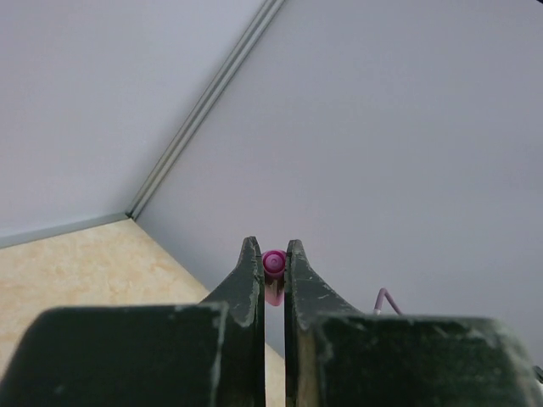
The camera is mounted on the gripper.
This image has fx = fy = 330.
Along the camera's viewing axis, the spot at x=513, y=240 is 27 in out.
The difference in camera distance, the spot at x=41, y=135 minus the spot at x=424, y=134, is -8 in.
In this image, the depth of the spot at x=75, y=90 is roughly 20 in.
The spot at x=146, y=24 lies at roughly 21 in from the camera.
